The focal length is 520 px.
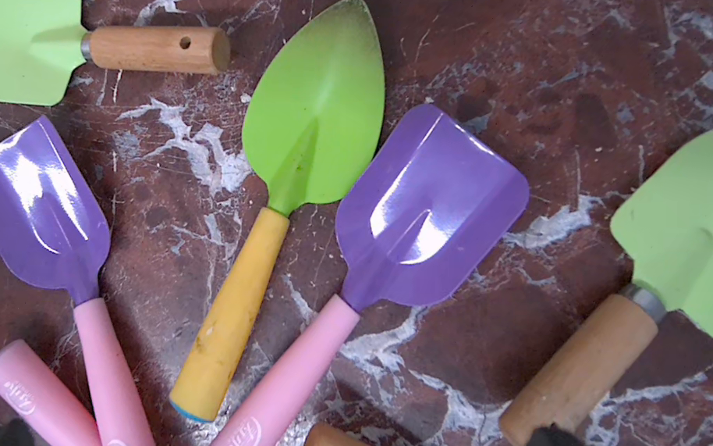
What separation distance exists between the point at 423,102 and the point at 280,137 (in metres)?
0.08

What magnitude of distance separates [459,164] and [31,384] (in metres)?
0.25

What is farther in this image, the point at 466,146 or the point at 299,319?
the point at 299,319

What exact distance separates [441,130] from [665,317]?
135 mm

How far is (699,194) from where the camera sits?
278 millimetres

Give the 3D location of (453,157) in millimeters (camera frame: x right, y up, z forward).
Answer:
(45, 31, 266)

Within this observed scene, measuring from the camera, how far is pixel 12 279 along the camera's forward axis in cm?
29.6

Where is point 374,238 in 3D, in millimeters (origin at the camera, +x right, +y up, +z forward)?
(7, -6, 278)

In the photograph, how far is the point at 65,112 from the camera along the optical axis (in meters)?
0.29

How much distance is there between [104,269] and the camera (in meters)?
0.29

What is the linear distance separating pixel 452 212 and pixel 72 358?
22.8cm

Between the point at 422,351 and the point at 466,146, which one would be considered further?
the point at 422,351

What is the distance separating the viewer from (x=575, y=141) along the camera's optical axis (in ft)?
0.93

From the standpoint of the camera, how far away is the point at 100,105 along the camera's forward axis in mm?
289

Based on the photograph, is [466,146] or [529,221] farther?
[529,221]

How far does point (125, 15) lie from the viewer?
11.26 inches

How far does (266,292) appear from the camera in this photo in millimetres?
276

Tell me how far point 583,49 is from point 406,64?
0.09m

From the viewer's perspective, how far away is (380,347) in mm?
291

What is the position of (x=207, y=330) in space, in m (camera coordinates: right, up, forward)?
(-0.075, -0.049, 0.262)

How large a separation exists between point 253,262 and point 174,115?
9.4cm
